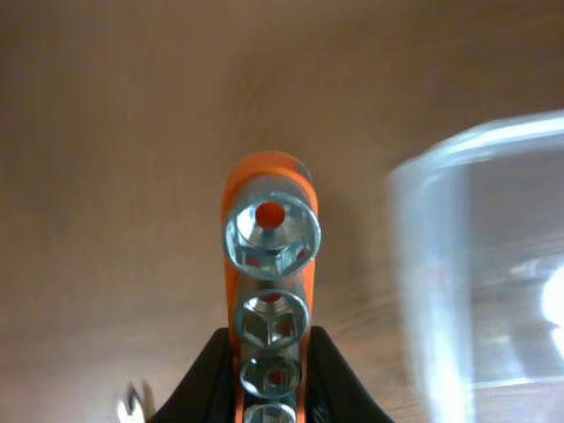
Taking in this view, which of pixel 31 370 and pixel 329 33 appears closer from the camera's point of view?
pixel 329 33

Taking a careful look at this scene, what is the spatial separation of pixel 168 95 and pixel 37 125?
9.2 cm

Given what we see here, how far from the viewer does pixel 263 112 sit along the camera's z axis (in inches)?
9.79

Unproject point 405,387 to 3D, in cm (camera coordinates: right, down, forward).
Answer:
(8.6, 12.2, 26.5)

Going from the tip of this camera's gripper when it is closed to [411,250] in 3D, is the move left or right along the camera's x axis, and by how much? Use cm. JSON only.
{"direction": "right", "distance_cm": 8.9}

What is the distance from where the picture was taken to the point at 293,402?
0.080 metres

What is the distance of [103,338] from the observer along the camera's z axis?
264mm

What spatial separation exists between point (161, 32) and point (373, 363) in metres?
0.263

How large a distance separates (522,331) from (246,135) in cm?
22.9

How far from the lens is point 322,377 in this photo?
6.9cm

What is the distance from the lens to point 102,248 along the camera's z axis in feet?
0.846

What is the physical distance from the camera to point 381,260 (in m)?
0.257

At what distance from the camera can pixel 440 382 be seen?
0.866 feet

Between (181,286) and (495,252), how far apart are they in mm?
212

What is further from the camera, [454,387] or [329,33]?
[454,387]

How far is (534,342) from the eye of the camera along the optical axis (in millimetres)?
261

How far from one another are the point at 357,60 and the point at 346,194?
0.283 ft

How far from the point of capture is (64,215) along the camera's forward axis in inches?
10.08

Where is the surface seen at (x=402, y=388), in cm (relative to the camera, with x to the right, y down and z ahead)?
(8.3, 12.3, 26.5)

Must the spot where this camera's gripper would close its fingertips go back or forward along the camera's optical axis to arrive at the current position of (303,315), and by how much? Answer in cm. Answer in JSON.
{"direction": "back", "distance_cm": 1.9}

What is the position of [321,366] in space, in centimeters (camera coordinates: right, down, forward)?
(0.7, 2.9, 7.2)

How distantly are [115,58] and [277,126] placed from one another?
0.378 feet

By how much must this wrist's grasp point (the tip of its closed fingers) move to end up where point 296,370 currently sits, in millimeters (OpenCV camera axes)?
(6, -1, -17)

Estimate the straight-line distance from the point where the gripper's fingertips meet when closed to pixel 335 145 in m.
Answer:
0.177
